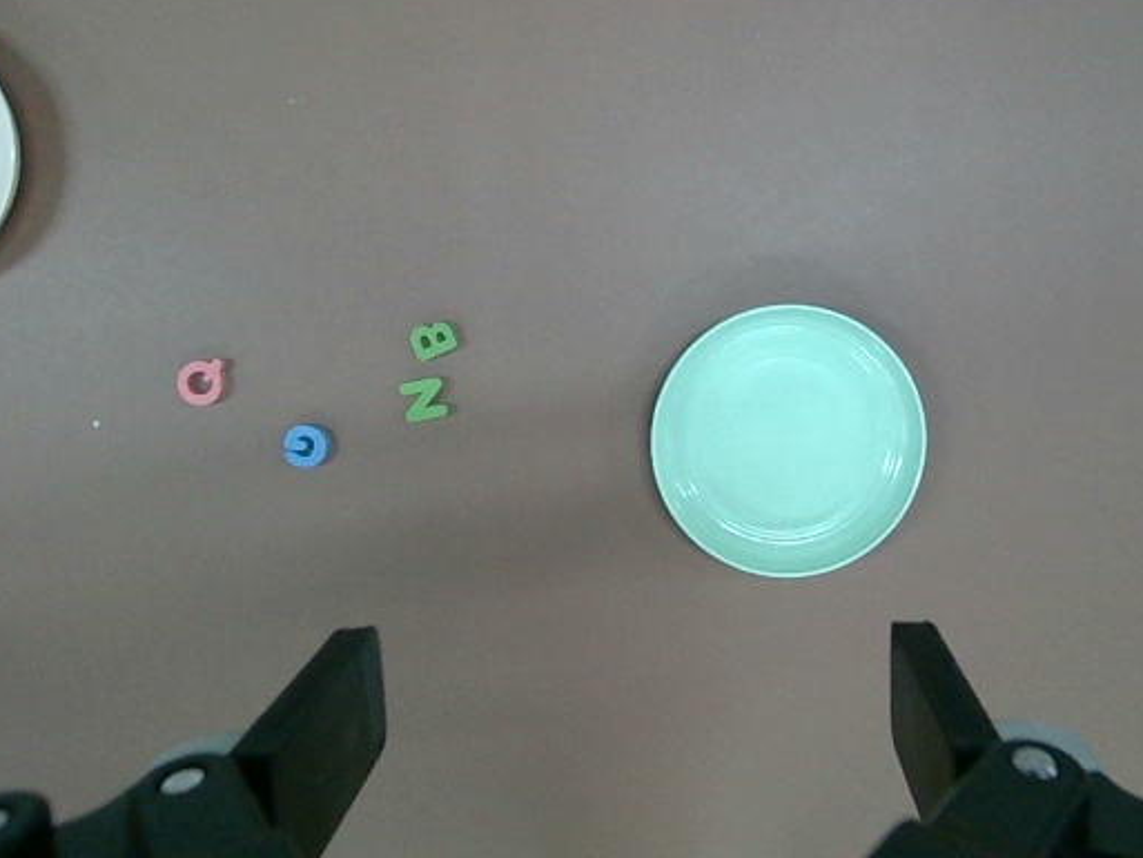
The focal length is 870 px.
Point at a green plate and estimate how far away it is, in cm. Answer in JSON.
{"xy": [789, 417], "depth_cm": 64.0}
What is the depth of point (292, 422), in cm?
63.8
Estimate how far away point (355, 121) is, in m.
0.63
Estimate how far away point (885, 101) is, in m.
0.63
